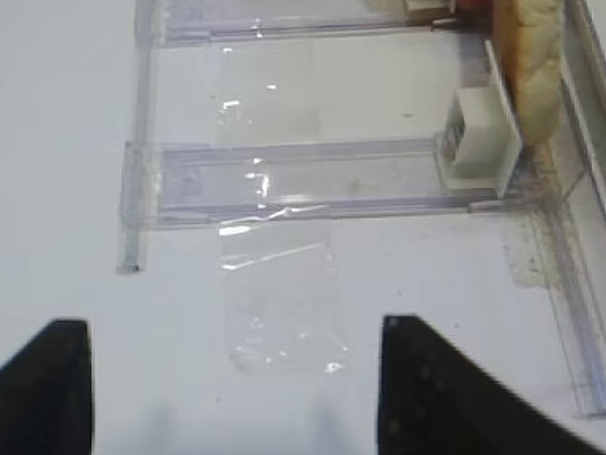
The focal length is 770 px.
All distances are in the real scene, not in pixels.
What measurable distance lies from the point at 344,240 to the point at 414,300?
0.117 feet

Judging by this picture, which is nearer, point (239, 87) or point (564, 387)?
point (564, 387)

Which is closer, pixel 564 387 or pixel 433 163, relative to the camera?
pixel 564 387

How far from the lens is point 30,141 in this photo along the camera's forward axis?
1.093ft

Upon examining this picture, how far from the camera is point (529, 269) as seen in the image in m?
0.306

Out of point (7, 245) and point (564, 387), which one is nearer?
point (564, 387)

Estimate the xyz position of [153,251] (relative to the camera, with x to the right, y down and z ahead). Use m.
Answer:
(-0.060, 0.010, 0.306)

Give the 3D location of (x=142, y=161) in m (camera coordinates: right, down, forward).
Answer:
(-0.069, -0.028, 0.329)

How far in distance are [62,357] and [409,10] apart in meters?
0.302

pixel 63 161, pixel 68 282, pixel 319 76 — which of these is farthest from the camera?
pixel 319 76

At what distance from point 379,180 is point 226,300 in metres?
0.083

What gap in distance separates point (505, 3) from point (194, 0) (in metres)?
0.162

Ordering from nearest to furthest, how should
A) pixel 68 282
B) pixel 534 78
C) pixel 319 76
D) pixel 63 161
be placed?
pixel 534 78 → pixel 68 282 → pixel 63 161 → pixel 319 76

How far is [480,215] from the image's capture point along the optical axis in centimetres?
31.8

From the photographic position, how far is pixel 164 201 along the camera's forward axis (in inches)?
12.55

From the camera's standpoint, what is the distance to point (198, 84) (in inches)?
13.82

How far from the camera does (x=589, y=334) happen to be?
29.4 centimetres

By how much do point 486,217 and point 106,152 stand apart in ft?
0.530

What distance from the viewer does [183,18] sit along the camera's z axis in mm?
372

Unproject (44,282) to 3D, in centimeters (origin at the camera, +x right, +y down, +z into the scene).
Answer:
(-10.2, 2.2, 29.9)

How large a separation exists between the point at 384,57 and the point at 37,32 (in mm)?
169

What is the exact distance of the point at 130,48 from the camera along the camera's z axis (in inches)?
14.24

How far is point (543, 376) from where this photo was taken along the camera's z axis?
28.5 cm
